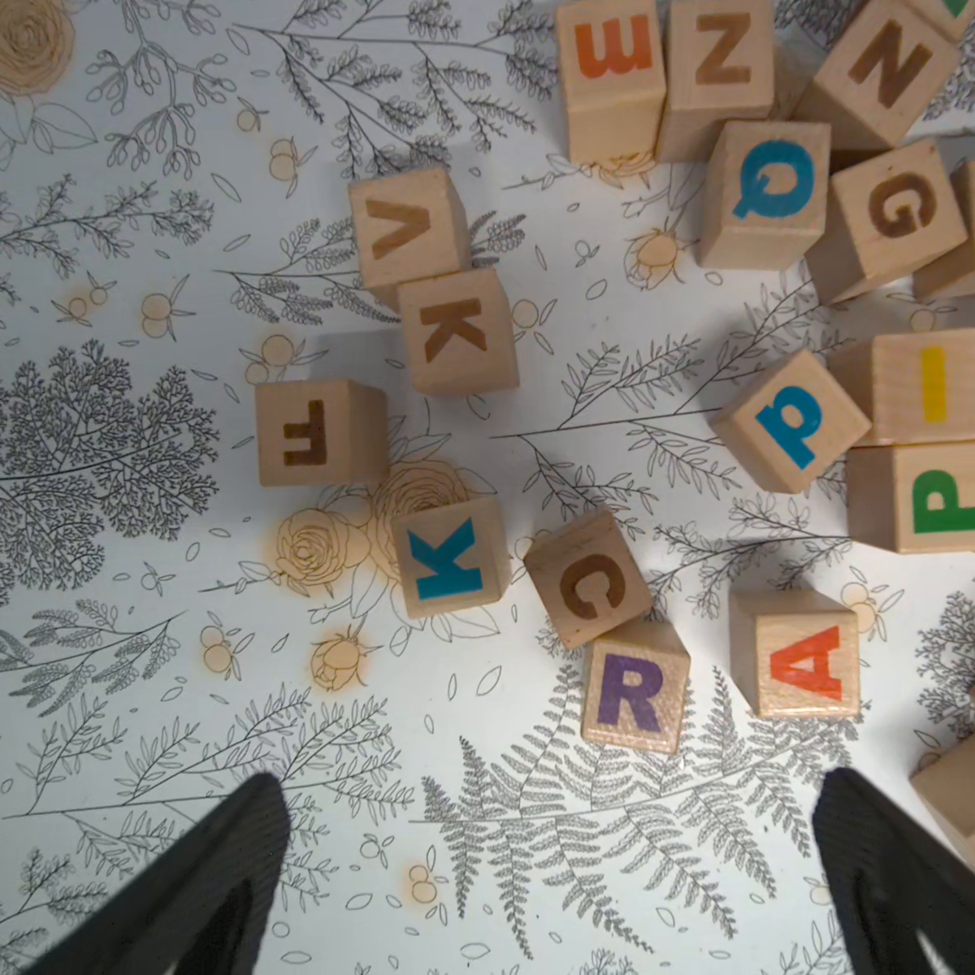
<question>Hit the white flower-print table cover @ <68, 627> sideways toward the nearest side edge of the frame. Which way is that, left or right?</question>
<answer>left</answer>
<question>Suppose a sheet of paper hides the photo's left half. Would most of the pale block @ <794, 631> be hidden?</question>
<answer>no</answer>
